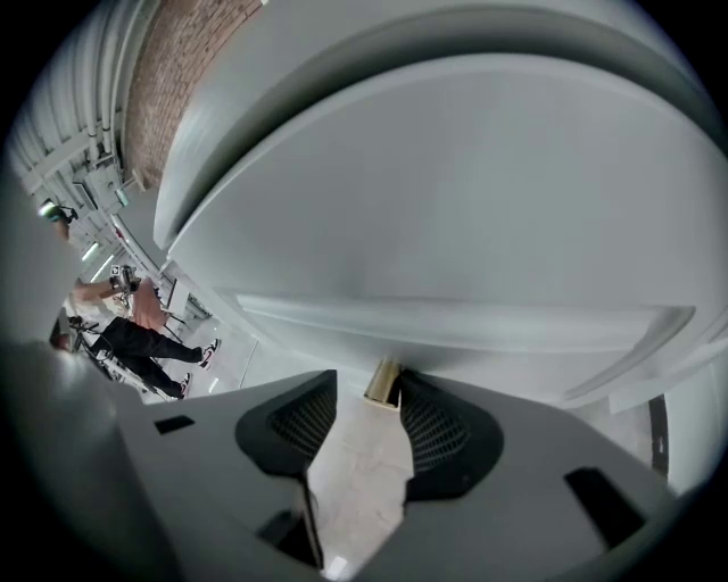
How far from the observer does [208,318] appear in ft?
4.963

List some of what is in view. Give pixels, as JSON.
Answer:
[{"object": "brass knob", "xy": [383, 383]}, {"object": "drawer", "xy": [456, 215]}]

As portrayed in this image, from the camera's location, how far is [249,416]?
49mm

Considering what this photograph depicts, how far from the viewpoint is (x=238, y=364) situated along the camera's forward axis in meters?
0.932

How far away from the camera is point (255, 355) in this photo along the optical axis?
37.20 inches

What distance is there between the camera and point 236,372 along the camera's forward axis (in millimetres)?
890
